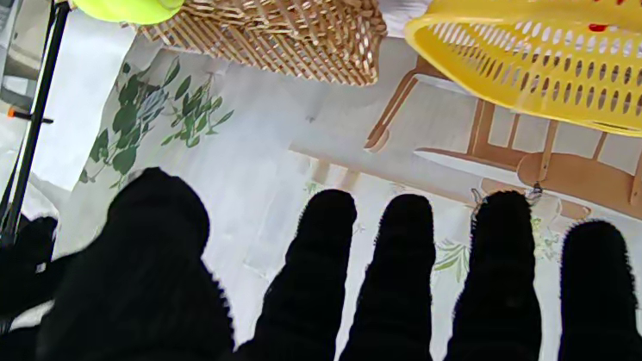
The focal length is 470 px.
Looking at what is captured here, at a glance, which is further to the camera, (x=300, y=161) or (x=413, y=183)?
(x=300, y=161)

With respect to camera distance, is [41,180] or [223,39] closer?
[223,39]

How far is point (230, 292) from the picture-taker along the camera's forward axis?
0.843 meters

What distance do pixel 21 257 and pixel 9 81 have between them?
4.659 feet

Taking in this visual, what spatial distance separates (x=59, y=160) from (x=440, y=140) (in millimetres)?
1043

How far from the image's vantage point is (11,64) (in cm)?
144.6

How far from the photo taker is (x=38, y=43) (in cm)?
134.7

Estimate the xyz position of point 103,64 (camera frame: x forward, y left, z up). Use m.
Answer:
(1.253, 0.552, 0.301)

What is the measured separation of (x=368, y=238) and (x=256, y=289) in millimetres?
219

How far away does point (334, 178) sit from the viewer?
2.590 ft

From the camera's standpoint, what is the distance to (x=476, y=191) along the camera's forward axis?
0.665 meters

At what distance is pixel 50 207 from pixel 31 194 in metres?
0.092

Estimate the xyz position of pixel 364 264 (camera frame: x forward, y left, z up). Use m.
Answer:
(0.727, -0.068, -0.127)

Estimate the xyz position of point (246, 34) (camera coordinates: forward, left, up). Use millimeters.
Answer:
(484, 75, 149)

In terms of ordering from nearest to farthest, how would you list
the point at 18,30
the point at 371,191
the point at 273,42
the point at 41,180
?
the point at 273,42 < the point at 371,191 < the point at 41,180 < the point at 18,30

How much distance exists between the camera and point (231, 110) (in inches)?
36.70

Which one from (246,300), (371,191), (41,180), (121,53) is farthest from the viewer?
(41,180)

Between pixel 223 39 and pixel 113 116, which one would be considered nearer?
pixel 223 39

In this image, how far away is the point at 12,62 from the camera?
1445 mm

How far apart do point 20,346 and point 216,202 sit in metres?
0.658

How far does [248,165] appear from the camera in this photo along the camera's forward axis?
0.881m

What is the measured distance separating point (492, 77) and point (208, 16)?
0.319 meters

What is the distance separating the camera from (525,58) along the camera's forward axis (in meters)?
0.280
